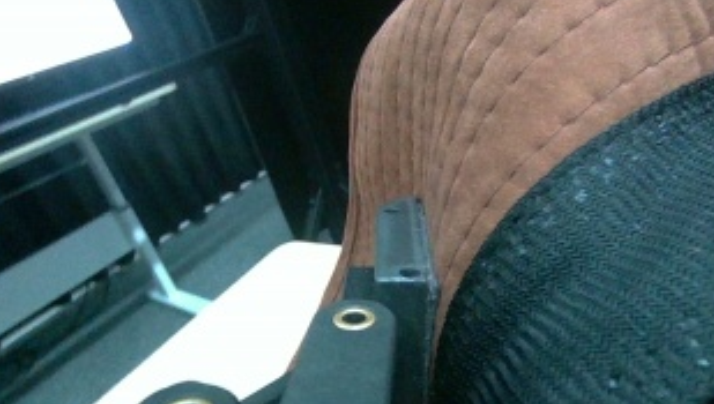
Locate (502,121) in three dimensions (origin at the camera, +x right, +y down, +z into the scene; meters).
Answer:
(0.026, -0.014, 0.088)

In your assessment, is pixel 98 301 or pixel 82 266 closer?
pixel 82 266

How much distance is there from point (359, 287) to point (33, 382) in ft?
6.50

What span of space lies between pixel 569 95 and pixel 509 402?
0.05m

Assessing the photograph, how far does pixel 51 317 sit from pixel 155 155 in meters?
0.75

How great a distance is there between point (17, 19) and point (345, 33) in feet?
2.79

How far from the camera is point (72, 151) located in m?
1.75

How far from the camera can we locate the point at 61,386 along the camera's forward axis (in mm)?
1592

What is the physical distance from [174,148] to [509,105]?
230.9 centimetres

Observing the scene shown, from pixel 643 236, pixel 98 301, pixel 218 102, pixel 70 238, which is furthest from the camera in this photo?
pixel 218 102

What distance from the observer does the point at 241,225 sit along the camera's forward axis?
7.305ft

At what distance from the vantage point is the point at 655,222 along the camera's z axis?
0.06 m

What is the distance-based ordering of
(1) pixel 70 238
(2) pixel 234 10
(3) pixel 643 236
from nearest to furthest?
(3) pixel 643 236 < (2) pixel 234 10 < (1) pixel 70 238

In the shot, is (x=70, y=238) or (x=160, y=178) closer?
(x=70, y=238)

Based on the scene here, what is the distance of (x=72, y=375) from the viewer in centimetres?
163.6

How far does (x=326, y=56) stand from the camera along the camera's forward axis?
1459 millimetres

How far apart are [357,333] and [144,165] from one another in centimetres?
226.4

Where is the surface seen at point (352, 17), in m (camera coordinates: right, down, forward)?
(-0.010, -0.499, 1.374)

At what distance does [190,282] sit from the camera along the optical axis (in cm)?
190.4

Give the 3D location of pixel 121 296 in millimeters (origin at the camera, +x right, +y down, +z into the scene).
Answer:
(-931, 377, 2007)

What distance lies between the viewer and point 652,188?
0.07 meters

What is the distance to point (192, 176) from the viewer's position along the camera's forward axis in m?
2.31

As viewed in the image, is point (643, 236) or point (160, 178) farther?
point (160, 178)
